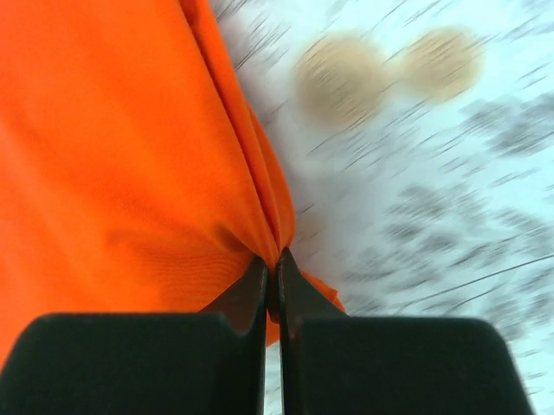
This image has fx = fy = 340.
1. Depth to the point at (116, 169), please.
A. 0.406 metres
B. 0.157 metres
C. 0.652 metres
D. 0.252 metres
B. 0.157 metres
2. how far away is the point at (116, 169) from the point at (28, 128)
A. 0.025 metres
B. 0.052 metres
B. 0.052 metres
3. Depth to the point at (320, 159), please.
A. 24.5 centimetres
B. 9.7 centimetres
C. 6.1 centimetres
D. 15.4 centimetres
D. 15.4 centimetres
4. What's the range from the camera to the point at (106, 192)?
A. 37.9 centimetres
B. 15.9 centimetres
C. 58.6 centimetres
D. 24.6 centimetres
B. 15.9 centimetres
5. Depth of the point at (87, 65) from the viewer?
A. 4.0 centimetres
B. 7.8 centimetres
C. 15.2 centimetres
C. 15.2 centimetres
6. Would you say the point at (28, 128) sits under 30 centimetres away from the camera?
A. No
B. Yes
B. Yes
